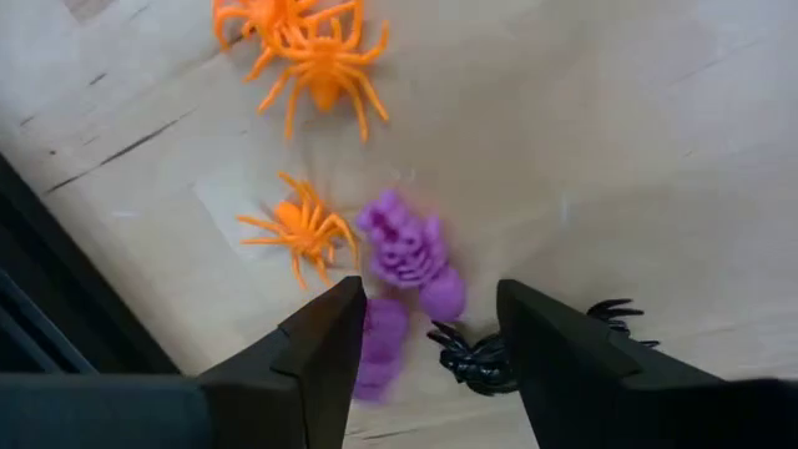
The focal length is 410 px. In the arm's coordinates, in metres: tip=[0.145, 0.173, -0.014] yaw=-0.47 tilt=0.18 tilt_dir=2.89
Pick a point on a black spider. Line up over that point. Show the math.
Black spider: pixel (480, 359)
Where the gripper would land: (438, 298)
Gap right in the image ≈ 0.012 m
Gap up in the image ≈ -0.017 m
Image right, in the arm's axes = (cos(yaw), sin(yaw)) = (cos(-0.47), sin(-0.47)) = (0.892, -0.453)
Image up, in the arm's axes = (-sin(yaw), cos(yaw)) = (0.453, 0.892)
Move = gap right × image right + gap up × image up = 0.012 × (0.892, -0.453) + (-0.017) × (0.453, 0.892) = (0.003, -0.021) m
Target = tip + move = (0.145, 0.173) + (0.003, -0.021) = (0.148, 0.152) m
Distance to move = √(0.003² + (-0.021)²) = 0.021 m
Lined up to begin with (within 0.02 m)? 0.021 ≥ 0.02, so no
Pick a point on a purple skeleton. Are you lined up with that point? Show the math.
Purple skeleton: pixel (409, 250)
Where the gripper would land: (438, 298)
Gap right in the image ≈ -0.007 m
Gap up in the image ≈ 0.017 m
Image right, in the arm's axes = (cos(yaw), sin(yaw)) = (cos(-0.47), sin(-0.47)) = (0.892, -0.453)
Image up, in the arm's axes = (-sin(yaw), cos(yaw)) = (0.453, 0.892)
Move = gap right × image right + gap up × image up = -0.007 × (0.892, -0.453) + 0.017 × (0.453, 0.892) = (0.001, 0.018) m
Target = tip + move = (0.145, 0.173) + (0.001, 0.018) = (0.146, 0.191) m
Distance to move = √(0.001² + 0.018²) = 0.018 m
Lined up (within 0.02 m)? 0.018 < 0.02, so yes
